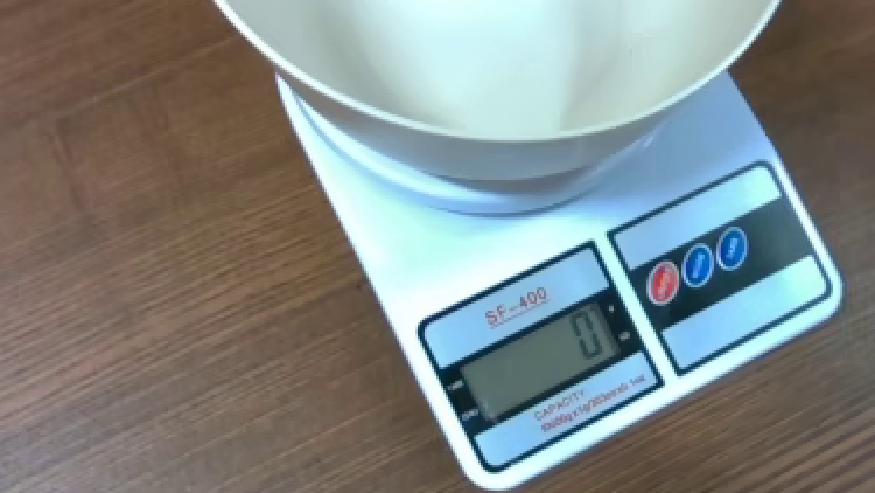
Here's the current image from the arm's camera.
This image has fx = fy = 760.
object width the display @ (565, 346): 0.8 inches
